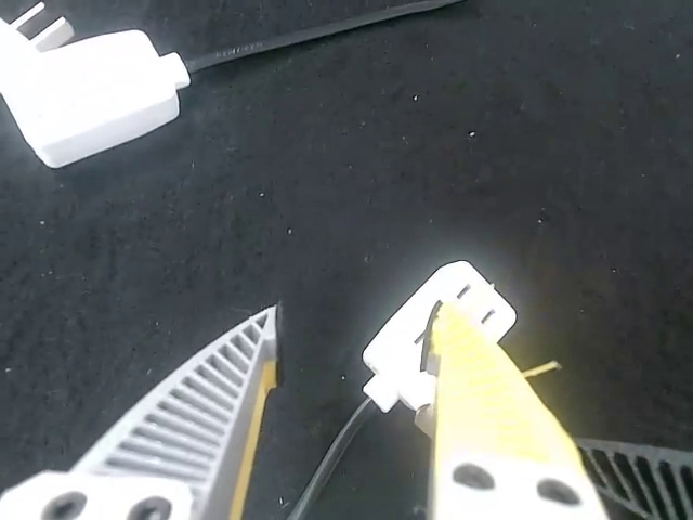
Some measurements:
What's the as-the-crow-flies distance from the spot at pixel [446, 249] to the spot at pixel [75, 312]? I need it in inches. 5.4 inches.
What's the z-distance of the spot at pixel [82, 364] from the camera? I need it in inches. 6.5 inches.
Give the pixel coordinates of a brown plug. I don't see the brown plug anywhere in the frame.
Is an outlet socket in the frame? Yes.
